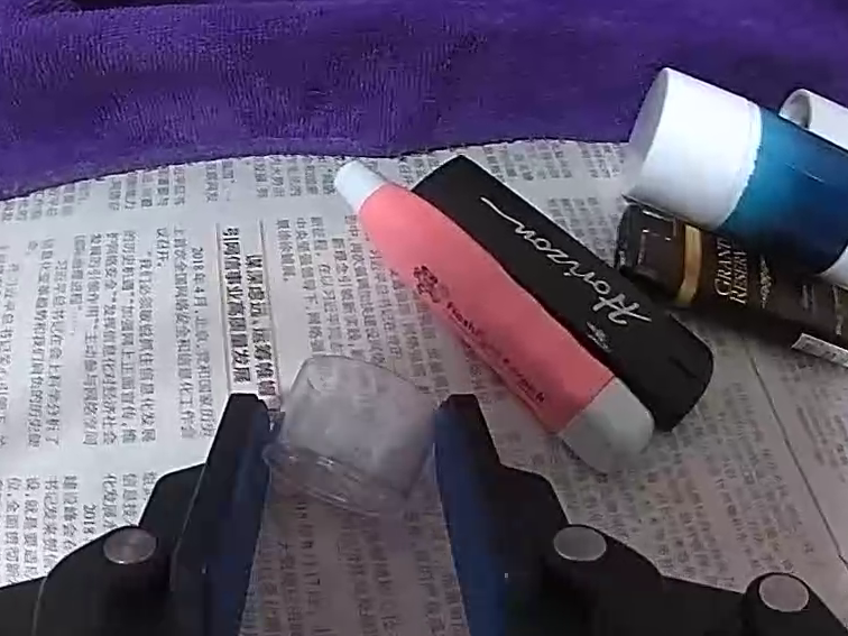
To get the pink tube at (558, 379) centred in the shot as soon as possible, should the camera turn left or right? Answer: right
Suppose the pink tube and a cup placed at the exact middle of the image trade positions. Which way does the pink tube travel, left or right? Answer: left
